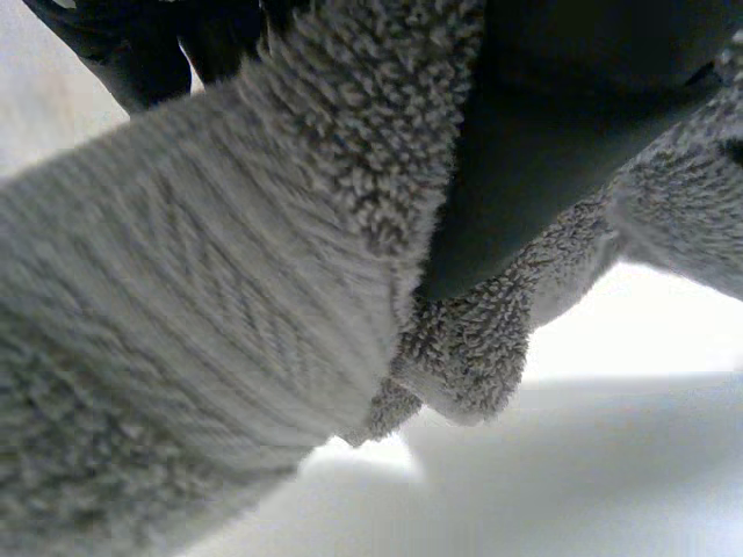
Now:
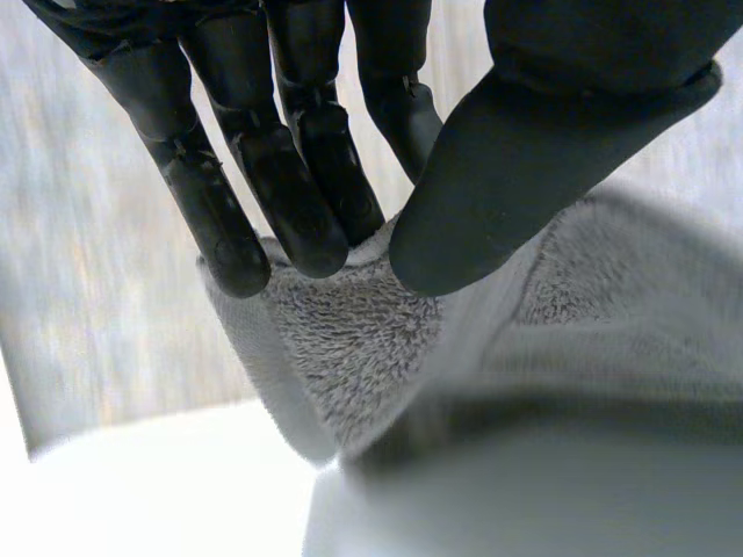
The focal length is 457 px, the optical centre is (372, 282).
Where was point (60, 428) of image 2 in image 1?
out of view
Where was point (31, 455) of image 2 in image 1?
out of view
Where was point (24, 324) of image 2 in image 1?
out of view
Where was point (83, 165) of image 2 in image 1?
out of view
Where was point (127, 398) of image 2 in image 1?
out of view
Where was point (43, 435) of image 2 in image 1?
out of view
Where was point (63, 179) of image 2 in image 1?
out of view
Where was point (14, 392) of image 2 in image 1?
out of view
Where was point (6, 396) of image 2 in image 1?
out of view
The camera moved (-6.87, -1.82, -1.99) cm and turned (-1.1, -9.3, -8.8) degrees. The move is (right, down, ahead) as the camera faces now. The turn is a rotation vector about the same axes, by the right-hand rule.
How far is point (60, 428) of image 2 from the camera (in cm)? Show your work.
Same point in image 1: out of view, so can't triangulate
Depth by eye ≈ 55.0 cm
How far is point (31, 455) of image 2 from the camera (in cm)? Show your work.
Same point in image 1: out of view, so can't triangulate
Depth by eye ≈ 53.5 cm
